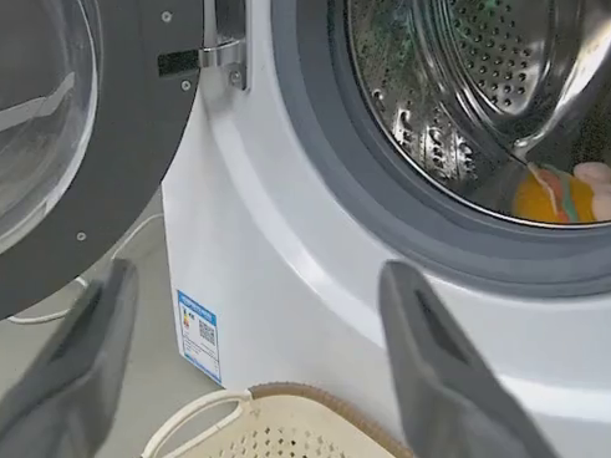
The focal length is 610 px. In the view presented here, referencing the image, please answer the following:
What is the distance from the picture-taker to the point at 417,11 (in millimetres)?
768

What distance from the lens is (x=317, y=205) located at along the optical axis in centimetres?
52.1

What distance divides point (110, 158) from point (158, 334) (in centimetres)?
42.7

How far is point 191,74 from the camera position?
48.2 cm

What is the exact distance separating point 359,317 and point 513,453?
0.452m

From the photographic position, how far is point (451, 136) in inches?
30.63

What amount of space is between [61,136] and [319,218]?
23.1 centimetres

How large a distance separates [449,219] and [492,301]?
0.073 m

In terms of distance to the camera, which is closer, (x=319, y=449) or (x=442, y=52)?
(x=319, y=449)

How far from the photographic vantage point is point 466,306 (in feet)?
1.509

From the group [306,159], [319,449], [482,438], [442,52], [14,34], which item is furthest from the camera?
[442,52]

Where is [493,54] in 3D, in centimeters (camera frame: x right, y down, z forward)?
(22.3, -20.9, 76.0)

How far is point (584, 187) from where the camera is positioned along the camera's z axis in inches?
23.95

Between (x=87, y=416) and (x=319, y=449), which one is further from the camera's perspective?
(x=319, y=449)

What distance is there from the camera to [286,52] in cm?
47.3

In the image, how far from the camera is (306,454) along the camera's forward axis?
0.597 metres

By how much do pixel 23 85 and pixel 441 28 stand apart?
0.565m

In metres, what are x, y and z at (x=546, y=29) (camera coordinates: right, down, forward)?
(0.267, -0.222, 0.713)

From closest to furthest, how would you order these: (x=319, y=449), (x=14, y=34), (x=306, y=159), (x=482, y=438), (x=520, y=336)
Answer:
(x=482, y=438) → (x=14, y=34) → (x=520, y=336) → (x=306, y=159) → (x=319, y=449)

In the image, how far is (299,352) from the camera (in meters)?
0.587

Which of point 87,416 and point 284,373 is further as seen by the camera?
point 284,373

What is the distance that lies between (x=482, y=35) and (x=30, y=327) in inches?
28.28

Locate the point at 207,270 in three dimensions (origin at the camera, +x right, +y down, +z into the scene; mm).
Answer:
(-105, 45, 641)
